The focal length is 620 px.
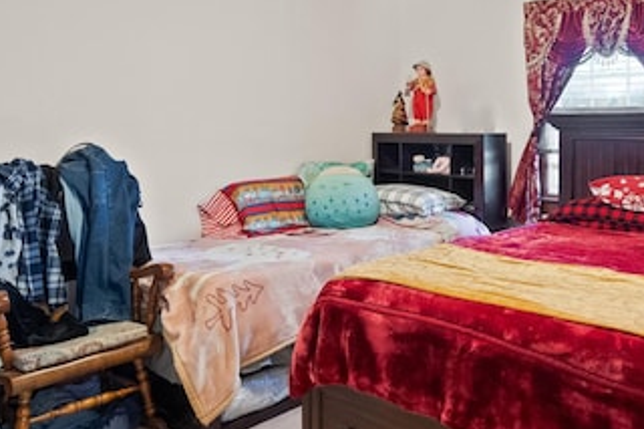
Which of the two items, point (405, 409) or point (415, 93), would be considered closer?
point (405, 409)

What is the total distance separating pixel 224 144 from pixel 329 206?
0.79 m

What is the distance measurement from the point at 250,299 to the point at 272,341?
0.76 feet

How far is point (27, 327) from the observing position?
2.91 metres

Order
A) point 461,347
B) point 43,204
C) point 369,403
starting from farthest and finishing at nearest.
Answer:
point 43,204, point 369,403, point 461,347

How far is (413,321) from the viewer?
2.11 metres

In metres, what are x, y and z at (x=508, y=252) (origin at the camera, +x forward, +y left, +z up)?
(2.72, -0.83, -0.17)

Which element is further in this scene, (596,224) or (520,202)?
(520,202)

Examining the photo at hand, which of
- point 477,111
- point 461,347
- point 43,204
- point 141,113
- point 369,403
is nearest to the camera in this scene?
point 461,347

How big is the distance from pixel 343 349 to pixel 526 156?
2402 mm

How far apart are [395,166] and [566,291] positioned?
9.46 feet

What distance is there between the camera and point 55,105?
354 centimetres

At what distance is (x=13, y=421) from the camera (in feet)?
9.76

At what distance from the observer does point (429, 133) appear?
453 centimetres

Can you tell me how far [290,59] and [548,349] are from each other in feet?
10.4

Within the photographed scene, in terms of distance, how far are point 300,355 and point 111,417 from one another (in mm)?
1095

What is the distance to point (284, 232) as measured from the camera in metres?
3.98

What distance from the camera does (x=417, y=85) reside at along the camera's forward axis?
4733mm

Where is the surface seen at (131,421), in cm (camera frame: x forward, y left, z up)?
(317, 82, -91)

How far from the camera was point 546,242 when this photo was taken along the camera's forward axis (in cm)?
290

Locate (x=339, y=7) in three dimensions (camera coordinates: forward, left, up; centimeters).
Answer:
(462, -13, 157)

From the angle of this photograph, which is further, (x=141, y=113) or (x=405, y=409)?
(x=141, y=113)

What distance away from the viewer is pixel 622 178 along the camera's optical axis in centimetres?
334
